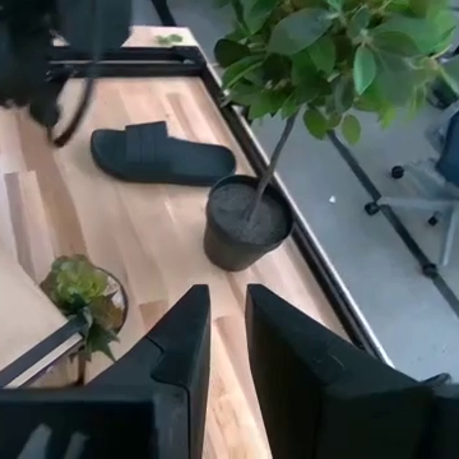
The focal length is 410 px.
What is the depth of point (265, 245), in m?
0.549
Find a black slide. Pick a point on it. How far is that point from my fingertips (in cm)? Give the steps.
Where the fingertips would meet: at (233, 300), depth ~ 10.9 cm
Black slide: at (139, 154), depth ~ 65.2 cm
Ahead = object depth - fingertip depth = 65.2 - 10.9 = 54.3 cm
Right of the fingertips ~ -9.5 cm
Down from the fingertips ~ -13.7 cm
Total distance = sqrt(ahead**2 + right**2 + down**2) = sqrt(54.3**2 + (-9.5)**2 + (-13.7)**2) = 56.8 cm
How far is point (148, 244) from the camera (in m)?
0.621
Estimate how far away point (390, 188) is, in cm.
243.1
